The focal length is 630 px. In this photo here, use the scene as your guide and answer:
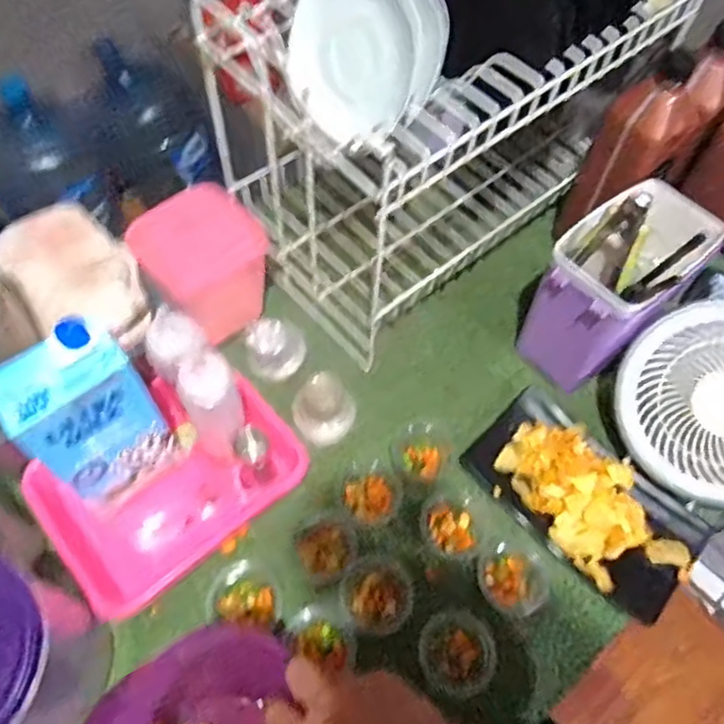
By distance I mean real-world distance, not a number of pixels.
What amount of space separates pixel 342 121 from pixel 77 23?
125.9 cm

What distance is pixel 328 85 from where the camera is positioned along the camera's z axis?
0.544m

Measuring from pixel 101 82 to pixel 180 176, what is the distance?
29.2 cm

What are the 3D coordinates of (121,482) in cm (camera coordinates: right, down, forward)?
(-21.6, 10.7, 57.0)

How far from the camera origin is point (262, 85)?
20.02 inches

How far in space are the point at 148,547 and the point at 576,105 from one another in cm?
72.9

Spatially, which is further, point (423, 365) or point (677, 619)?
point (677, 619)

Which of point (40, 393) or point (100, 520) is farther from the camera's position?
point (100, 520)

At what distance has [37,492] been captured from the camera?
0.583m

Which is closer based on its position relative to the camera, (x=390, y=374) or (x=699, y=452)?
(x=699, y=452)

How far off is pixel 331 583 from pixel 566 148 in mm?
606

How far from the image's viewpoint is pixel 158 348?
0.535 m

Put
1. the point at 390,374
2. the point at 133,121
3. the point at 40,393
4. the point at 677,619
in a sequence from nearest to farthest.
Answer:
the point at 40,393 < the point at 390,374 < the point at 677,619 < the point at 133,121

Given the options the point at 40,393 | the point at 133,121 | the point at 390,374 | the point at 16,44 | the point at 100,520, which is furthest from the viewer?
the point at 133,121

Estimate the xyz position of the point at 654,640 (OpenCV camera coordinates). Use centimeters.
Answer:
(56.7, 53.9, 124.9)

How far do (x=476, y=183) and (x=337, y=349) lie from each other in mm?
273

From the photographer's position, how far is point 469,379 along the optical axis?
706 mm

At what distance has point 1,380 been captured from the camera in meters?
0.462

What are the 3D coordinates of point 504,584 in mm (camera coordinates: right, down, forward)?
(129, 200, 579)

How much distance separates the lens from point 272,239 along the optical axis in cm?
71.4

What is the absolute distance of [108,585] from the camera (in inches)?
21.92

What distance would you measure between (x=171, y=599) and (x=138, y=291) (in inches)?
10.97

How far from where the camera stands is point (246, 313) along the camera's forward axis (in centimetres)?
69.5
